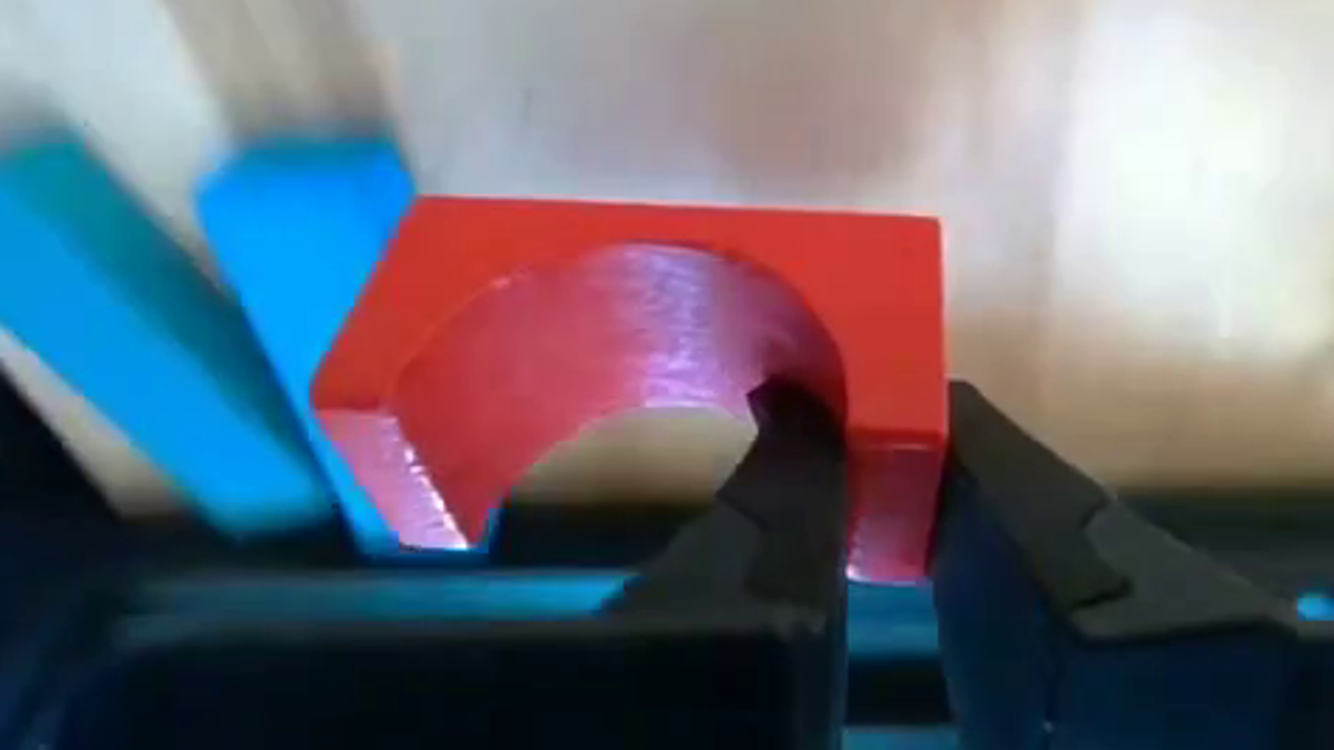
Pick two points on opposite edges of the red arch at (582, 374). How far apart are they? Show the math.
Actual size ≈ 5.9 cm
Edge pixels: (323, 354), (948, 403)
Apparent size = √((948 − 323)² + (403 − 354)²) = 627 px
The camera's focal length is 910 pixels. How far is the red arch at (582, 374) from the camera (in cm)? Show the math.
Distance from the camera = focal length × actual size / apparent size = 910 × 5.9 / 627 = 8.6 cm
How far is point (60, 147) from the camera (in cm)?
12.9
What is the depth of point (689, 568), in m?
0.062
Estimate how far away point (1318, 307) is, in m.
0.137
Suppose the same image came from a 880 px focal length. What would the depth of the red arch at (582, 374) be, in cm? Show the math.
Distance from the camera = focal length × actual size / apparent size = 880 × 5.9 / 627 = 8.3 cm
